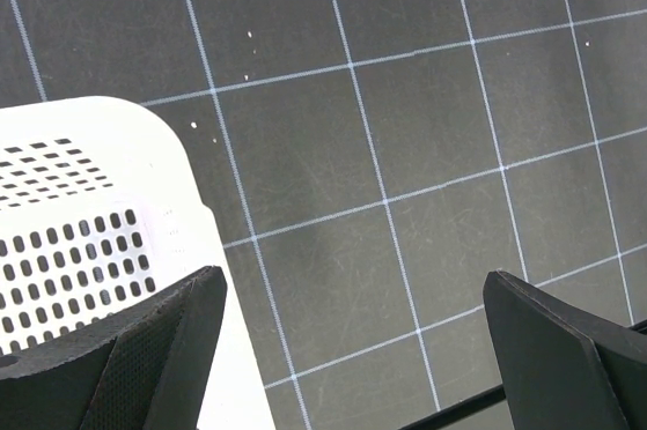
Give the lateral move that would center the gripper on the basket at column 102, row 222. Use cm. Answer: 16.8 centimetres left, approximately.
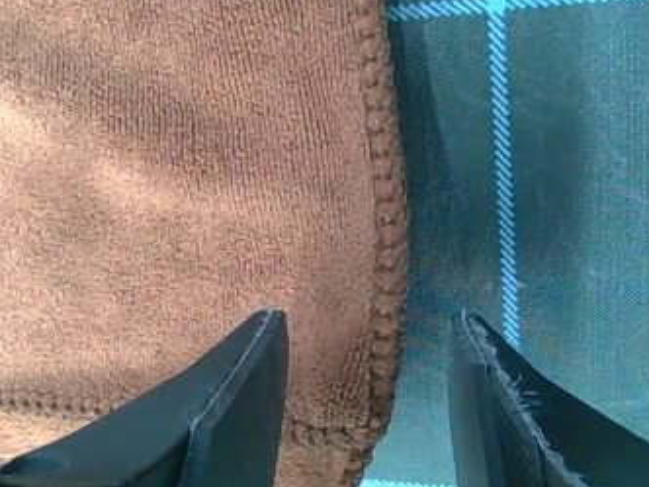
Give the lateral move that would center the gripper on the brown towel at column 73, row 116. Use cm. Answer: 6.4 centimetres left, approximately.
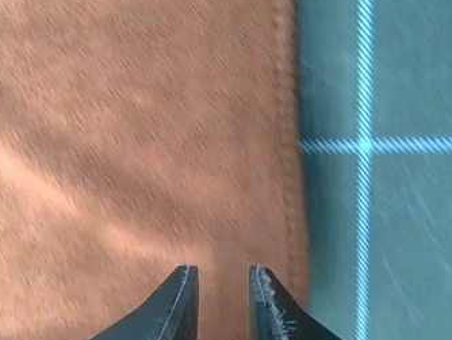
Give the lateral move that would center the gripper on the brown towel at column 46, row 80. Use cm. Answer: 6.0 centimetres left, approximately.
